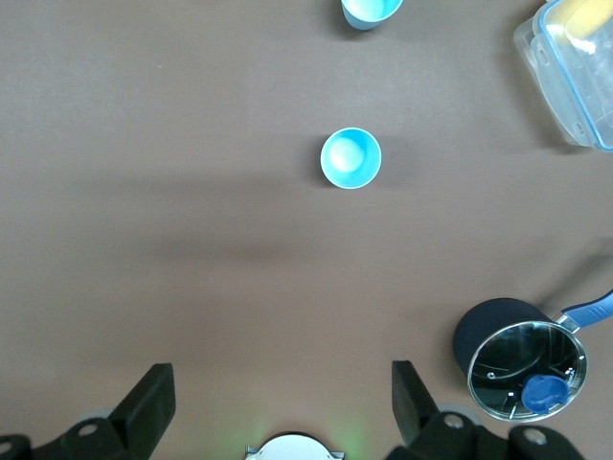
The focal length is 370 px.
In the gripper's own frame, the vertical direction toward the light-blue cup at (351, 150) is up.
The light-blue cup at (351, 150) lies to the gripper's right.
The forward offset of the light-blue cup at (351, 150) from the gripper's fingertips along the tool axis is 388 millimeters.
